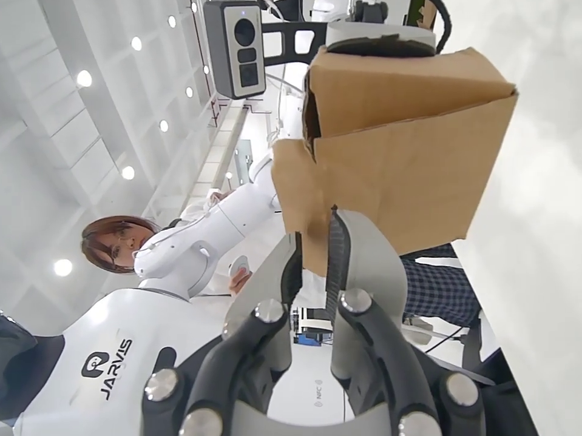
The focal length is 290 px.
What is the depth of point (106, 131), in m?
4.050
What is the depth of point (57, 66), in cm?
326.3
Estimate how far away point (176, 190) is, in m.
5.513
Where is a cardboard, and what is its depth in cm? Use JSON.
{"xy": [403, 140], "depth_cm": 12.2}
